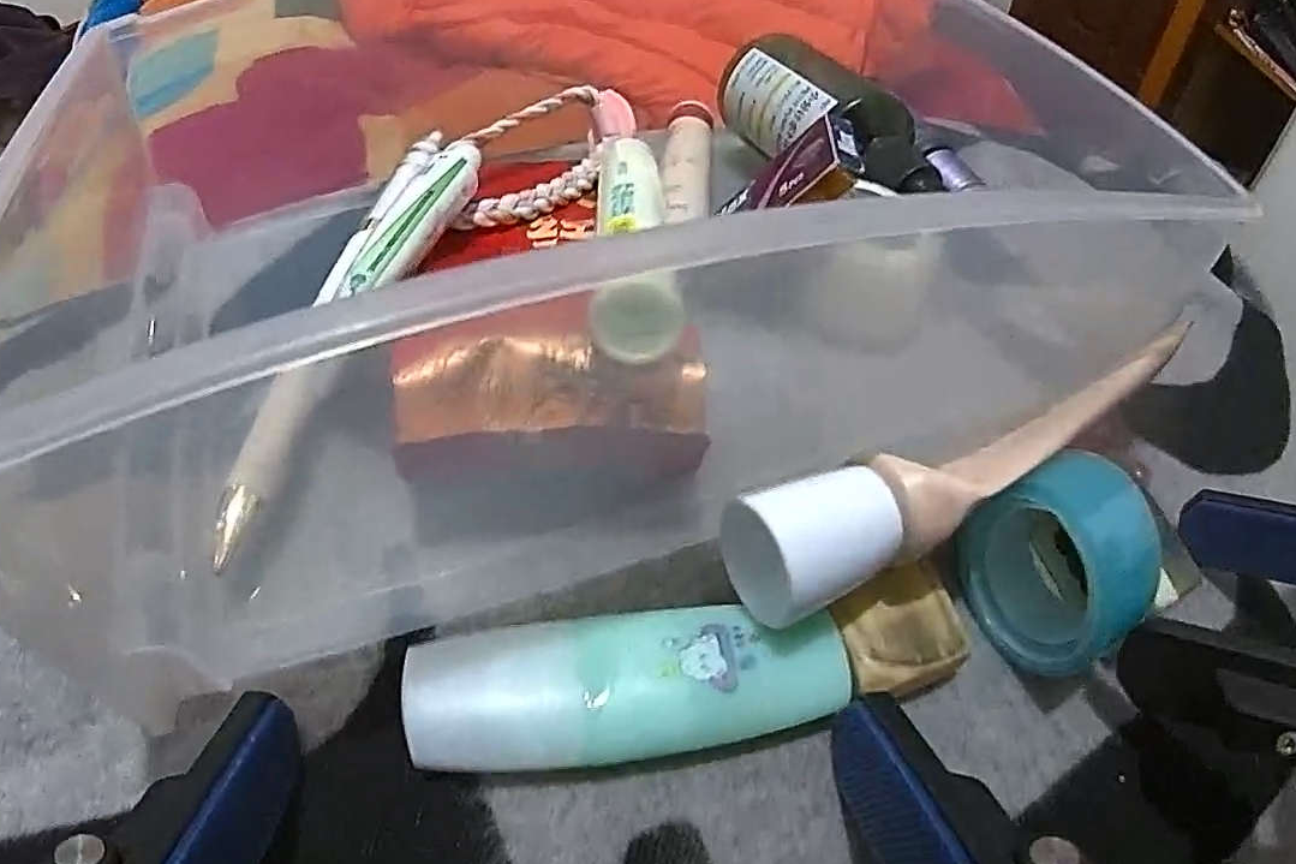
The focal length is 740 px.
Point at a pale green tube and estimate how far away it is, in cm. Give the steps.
Location: (617, 687)
Opposite edges: (618, 616), (634, 761)
Size in pixels = sqrt((634 - 618)^2 + (761 - 616)^2) = 146 px
Physical size: about 2.3 cm
Distance = focal length * physical size / size in pixels = 740 * 2.3 / 146 = 11.7 cm
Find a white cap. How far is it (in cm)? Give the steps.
Location: (798, 546)
Opposite edges: (794, 481), (833, 599)
Size in pixels = sqrt((833 - 794)^2 + (599 - 481)^2) = 124 px
Physical size: about 1.8 cm
Distance = focal length * physical size / size in pixels = 740 * 1.8 / 124 = 10.7 cm
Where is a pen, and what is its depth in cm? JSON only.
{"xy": [431, 188], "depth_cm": 16.7}
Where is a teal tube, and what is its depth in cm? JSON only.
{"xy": [1058, 562], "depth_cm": 11.0}
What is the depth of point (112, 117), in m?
0.140
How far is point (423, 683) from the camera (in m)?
0.109
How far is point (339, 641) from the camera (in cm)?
12.2
